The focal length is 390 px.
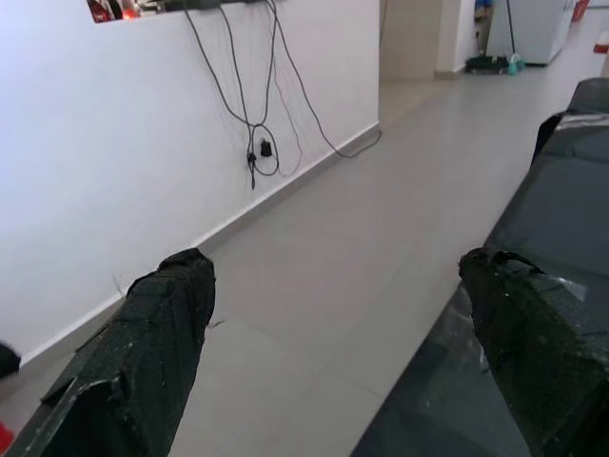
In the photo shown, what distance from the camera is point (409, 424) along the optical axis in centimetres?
20.9

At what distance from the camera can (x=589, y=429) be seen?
61mm

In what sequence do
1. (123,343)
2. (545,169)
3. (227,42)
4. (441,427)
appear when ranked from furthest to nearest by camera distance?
1. (227,42)
2. (545,169)
3. (441,427)
4. (123,343)

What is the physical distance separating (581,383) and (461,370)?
0.618ft

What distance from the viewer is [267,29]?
1.402 meters

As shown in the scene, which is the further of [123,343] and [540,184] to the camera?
[540,184]

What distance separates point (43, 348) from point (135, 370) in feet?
4.274

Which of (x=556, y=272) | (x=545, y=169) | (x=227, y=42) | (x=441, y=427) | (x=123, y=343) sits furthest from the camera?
(x=227, y=42)

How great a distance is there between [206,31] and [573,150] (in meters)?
1.117

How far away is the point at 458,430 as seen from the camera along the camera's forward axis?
0.203m

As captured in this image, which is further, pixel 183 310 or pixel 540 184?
pixel 540 184

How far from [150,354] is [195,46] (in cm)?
130.8

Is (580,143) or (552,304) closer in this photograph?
(552,304)

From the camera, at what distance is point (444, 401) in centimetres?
21.7

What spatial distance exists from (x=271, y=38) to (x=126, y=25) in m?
0.563

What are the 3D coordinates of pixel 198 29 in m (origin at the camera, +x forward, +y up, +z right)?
(1.190, 0.600, -0.332)

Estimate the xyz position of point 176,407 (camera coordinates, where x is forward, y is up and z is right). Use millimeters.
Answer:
(75, -36, -25)

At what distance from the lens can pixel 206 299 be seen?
0.097 metres

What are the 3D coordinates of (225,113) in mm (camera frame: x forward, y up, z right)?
(1366, 388, -283)

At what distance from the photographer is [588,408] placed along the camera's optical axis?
0.198 feet

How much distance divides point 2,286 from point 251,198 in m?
0.871

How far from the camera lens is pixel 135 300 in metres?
0.074

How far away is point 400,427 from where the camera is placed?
0.207 meters
